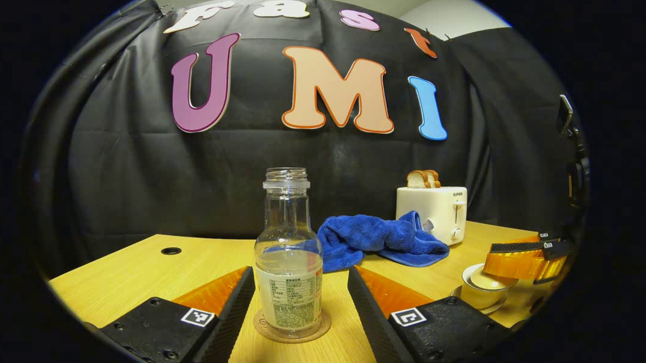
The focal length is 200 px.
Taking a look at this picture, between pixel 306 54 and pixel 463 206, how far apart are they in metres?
0.623

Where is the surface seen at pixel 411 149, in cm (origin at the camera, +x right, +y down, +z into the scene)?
(29.1, -11.9, 58.0)

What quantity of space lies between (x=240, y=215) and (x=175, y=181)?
21.8 cm

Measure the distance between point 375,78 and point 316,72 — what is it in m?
0.197

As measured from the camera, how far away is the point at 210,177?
44.3 centimetres

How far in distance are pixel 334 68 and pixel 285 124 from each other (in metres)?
0.255

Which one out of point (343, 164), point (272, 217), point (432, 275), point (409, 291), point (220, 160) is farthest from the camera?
point (343, 164)

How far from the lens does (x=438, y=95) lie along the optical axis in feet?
1.988

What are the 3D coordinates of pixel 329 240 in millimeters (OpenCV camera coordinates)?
(14, 129, 361)

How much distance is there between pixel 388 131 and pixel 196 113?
544 mm

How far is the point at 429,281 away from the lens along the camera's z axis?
243 mm

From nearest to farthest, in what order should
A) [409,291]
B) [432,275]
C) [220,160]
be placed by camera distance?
[409,291]
[432,275]
[220,160]

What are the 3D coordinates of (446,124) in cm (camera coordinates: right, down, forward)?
(48.6, -25.0, 61.6)

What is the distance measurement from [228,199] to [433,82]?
89.1 cm

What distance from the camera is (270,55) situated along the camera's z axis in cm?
43.8

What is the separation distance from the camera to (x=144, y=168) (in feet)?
1.253

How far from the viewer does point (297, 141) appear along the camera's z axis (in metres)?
0.486

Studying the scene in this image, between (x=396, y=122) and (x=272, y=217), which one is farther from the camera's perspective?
(x=396, y=122)

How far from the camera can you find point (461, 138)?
619mm

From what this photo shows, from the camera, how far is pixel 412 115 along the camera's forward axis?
575 mm

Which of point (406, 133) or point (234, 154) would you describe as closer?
point (234, 154)

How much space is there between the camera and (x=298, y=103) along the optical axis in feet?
1.543

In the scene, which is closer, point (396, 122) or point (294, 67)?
point (294, 67)
